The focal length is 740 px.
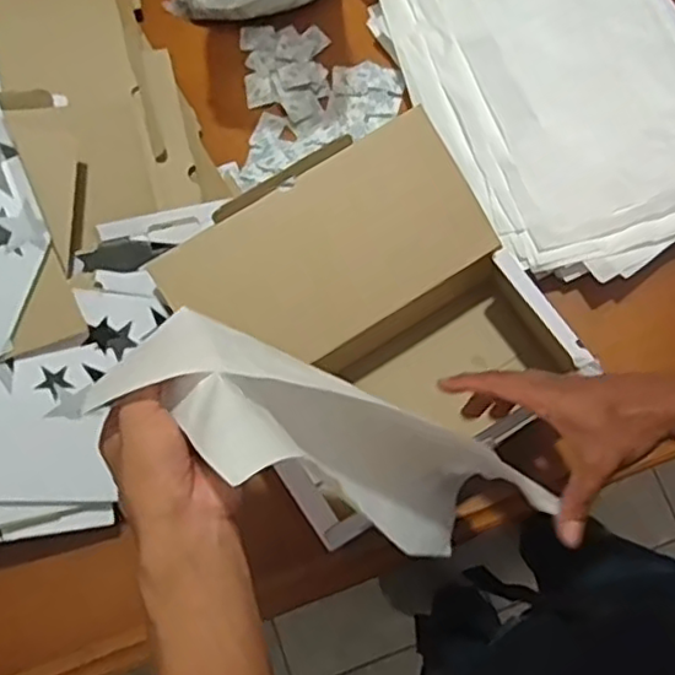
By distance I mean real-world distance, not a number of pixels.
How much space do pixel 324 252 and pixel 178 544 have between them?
1.113 feet

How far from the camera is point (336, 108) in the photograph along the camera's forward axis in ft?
2.62

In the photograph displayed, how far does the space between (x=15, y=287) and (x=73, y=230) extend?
0.300 ft

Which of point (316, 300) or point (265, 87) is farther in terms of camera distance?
point (265, 87)

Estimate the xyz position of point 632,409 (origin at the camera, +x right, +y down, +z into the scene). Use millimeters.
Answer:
(195, 47, 469)

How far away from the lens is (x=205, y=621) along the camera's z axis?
37.7 centimetres

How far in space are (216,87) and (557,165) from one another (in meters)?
0.38

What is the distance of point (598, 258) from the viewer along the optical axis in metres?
0.69

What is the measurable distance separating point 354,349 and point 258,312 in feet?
0.31

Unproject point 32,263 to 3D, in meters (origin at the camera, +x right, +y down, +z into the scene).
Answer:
(-0.244, -0.060, 0.616)

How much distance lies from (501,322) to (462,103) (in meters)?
0.23

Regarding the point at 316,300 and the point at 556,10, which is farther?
the point at 556,10

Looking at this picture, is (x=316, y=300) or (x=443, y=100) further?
(x=443, y=100)

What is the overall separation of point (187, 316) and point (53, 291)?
229mm

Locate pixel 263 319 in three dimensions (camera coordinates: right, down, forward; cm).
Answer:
(-6.3, -1.6, 66.2)

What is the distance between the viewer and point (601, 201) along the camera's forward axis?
71.3 cm

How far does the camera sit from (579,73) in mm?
766

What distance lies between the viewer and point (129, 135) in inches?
29.84

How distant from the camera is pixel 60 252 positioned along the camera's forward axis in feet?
2.25

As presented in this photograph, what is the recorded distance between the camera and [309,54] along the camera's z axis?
2.678 feet

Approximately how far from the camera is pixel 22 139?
2.381 feet
